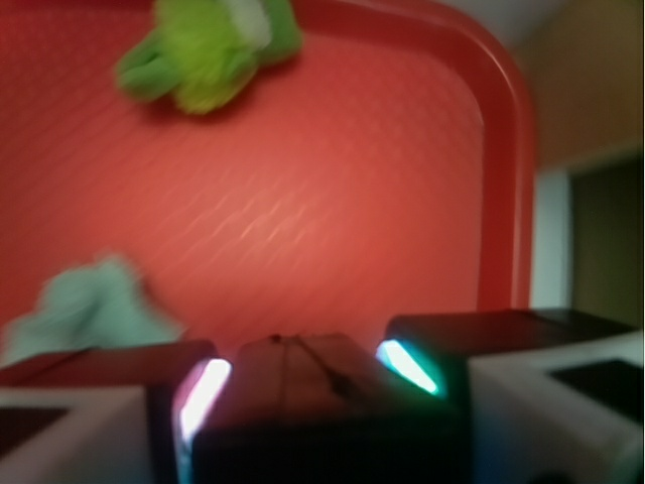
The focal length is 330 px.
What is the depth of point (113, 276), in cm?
12.7
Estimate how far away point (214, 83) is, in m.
0.12
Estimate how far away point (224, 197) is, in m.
0.14
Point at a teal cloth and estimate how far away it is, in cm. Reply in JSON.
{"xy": [93, 307], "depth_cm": 12.1}
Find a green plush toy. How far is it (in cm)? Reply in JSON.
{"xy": [207, 47], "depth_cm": 11.5}
